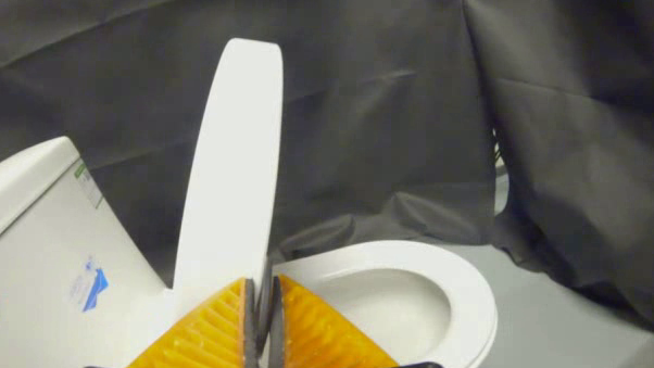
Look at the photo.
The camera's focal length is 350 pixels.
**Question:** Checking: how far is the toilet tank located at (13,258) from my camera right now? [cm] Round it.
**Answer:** 21 cm

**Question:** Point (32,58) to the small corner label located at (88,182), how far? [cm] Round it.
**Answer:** 55 cm

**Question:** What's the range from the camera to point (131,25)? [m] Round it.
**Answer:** 0.66 m

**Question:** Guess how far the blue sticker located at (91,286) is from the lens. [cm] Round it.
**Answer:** 33 cm

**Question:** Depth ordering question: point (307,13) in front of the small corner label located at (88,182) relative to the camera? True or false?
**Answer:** False

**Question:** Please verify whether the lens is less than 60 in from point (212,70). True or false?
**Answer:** True

